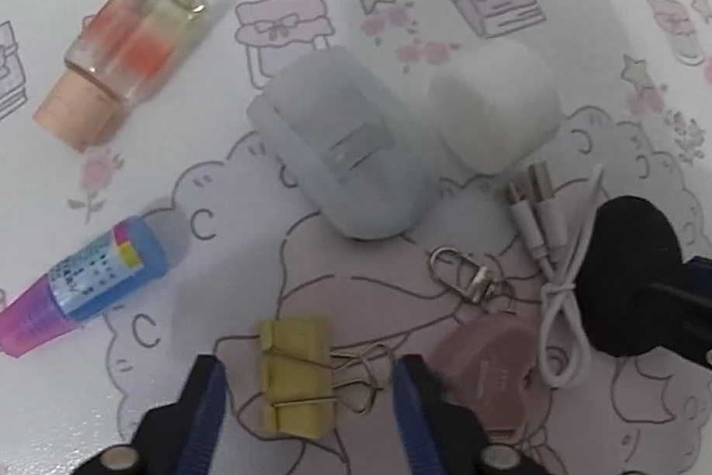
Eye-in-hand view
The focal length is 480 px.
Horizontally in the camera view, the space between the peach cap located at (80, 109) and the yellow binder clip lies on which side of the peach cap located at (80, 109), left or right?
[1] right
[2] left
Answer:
1
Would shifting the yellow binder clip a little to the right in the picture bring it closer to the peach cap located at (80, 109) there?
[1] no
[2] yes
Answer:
1
